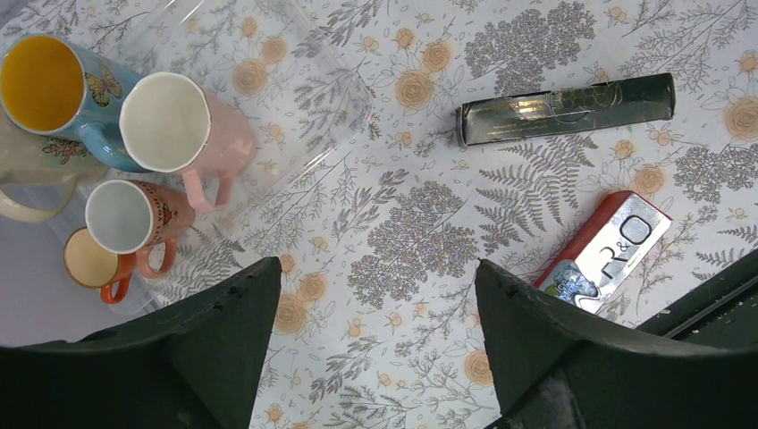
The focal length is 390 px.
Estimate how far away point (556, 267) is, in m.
0.373
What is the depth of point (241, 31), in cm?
42.3
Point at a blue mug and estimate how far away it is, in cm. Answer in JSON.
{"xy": [64, 87], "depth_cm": 37.2}
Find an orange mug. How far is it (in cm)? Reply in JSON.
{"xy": [98, 268], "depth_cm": 39.5}
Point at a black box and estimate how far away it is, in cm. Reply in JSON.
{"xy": [617, 103], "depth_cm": 34.0}
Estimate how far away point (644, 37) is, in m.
0.379
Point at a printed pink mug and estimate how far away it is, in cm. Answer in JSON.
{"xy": [138, 212], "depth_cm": 37.0}
